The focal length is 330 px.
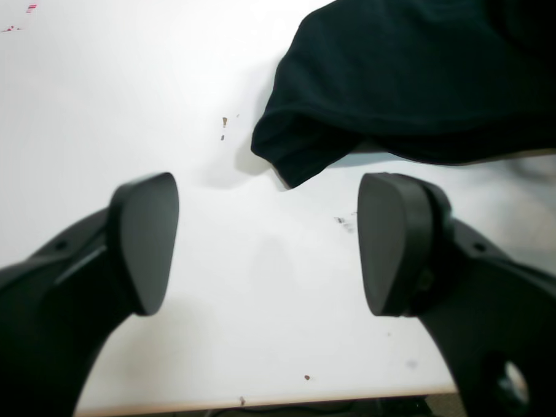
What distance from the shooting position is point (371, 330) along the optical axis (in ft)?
0.593

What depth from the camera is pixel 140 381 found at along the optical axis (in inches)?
7.14

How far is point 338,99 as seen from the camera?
207 millimetres

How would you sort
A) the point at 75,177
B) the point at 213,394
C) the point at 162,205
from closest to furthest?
the point at 162,205 → the point at 213,394 → the point at 75,177

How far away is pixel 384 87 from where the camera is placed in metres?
0.215

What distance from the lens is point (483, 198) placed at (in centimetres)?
20.9

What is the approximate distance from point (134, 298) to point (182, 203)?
15.3 centimetres

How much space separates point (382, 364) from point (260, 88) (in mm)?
215

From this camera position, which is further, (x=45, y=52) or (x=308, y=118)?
(x=45, y=52)

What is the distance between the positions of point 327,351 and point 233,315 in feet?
0.185

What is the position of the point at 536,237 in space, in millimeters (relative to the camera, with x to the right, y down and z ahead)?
(151, 17, 195)

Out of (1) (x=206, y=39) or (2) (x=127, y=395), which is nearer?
(2) (x=127, y=395)

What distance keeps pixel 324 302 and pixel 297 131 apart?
10.4cm

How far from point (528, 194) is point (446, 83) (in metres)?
0.087

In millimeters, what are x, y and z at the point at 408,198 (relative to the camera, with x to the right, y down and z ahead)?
(31, -2, 80)

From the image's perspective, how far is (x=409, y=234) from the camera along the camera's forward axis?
0.077 meters

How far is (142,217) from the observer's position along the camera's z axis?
0.087m

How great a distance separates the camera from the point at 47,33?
34.3 cm

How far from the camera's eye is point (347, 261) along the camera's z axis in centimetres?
20.0

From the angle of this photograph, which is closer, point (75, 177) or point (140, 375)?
point (140, 375)

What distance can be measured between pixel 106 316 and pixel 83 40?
34.8cm

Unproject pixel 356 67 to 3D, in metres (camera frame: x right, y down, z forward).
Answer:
(0.051, -0.091, 0.219)

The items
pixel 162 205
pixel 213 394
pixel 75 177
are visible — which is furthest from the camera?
pixel 75 177
